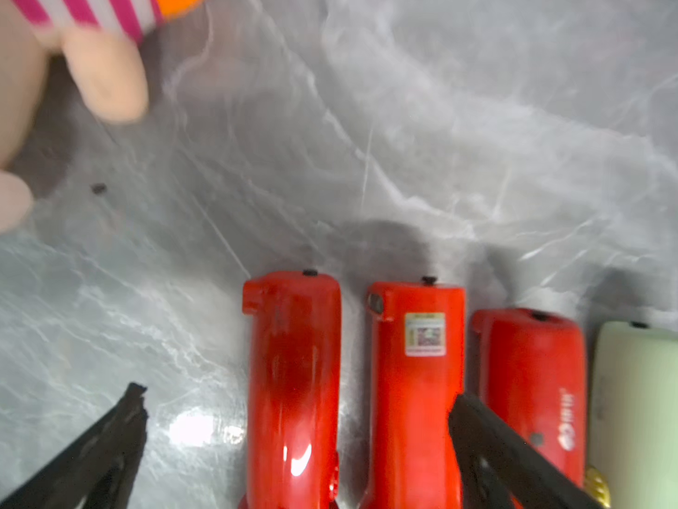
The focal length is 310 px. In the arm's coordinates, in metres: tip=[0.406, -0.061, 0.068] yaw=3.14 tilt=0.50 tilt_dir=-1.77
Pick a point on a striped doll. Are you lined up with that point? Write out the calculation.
Striped doll: at (92, 0)
Going straight down, the gripper lands at: (300, 383)
Error right in the picture ≈ -0.066 m
Error up in the picture ≈ 0.119 m
Picture right, in the arm's axes = (cos(yaw), sin(yaw)) = (cos(3.14), sin(3.14)) = (-1.000, 0.002)
Picture up, in the arm's axes = (-sin(yaw), cos(yaw)) = (-0.002, -1.000)
Move = error right × picture right + error up × picture up = -0.066 × (-1.000, 0.002) + 0.119 × (-0.002, -1.000) = (0.066, -0.119) m
New position = tip + move = (0.406, -0.061) + (0.066, -0.119) = (0.472, -0.180) m
Length of the move = √(0.066² + (-0.119)²) = 0.136 m
Lined up (within 0.02 m)? 0.136 ≥ 0.02, so no
